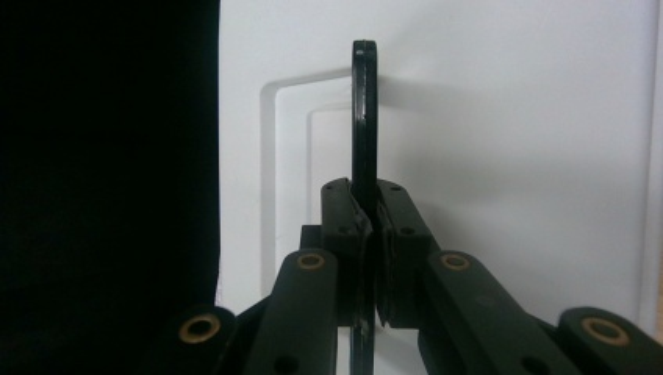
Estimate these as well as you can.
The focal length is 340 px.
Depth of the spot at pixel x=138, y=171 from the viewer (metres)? 0.921
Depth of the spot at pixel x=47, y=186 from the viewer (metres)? 0.808
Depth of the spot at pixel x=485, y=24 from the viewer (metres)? 0.241
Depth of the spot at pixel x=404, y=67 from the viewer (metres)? 0.278
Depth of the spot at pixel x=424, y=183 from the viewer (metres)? 0.275
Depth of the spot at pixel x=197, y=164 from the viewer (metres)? 0.963
